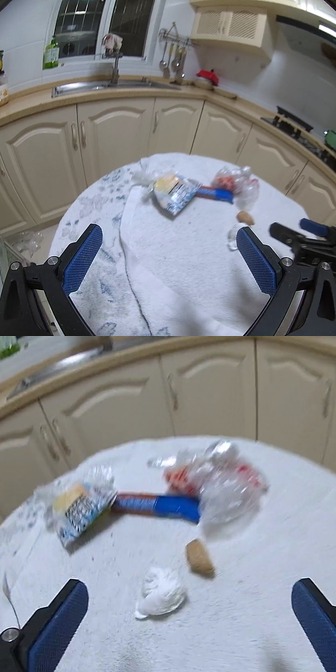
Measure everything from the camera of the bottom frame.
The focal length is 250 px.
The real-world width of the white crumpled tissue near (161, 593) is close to 35 mm.
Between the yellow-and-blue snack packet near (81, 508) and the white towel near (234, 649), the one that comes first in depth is the white towel.
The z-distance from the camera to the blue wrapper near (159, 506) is 267 mm.
